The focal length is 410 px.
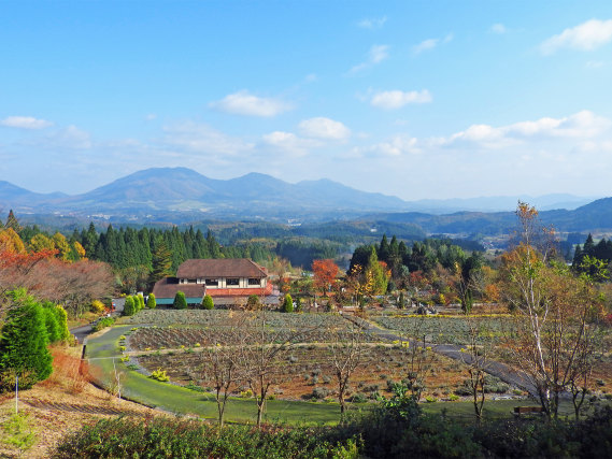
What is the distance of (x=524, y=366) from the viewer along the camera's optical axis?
10.1 metres

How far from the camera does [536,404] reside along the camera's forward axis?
1406cm

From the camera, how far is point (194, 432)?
7.30m

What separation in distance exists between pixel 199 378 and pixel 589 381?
17.0 m

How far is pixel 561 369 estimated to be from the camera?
12.1 metres

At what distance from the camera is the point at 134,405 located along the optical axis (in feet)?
44.9

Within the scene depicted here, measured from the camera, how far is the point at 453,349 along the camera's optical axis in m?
23.3

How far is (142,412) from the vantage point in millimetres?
12521

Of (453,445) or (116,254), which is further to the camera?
(116,254)

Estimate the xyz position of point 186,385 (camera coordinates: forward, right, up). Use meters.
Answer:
(16.48, -4.81, -6.30)

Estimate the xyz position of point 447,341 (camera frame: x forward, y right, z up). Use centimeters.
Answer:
(2562, 896, -707)

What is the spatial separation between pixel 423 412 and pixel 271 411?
21.8ft

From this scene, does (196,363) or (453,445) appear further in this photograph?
(196,363)

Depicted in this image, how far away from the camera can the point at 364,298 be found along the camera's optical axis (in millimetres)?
43220

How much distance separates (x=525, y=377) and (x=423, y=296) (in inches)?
1315

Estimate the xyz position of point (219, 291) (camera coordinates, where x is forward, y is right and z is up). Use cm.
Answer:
(4374, -921, -671)

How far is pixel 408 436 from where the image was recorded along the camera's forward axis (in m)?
6.94

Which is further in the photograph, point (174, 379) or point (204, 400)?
point (174, 379)

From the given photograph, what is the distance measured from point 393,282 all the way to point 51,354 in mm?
41747

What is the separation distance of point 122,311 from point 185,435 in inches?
1295

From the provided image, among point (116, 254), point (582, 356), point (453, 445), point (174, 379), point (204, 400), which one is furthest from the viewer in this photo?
point (116, 254)

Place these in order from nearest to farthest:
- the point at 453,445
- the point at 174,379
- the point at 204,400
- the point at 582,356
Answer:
1. the point at 453,445
2. the point at 582,356
3. the point at 204,400
4. the point at 174,379

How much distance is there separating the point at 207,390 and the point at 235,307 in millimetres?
16955
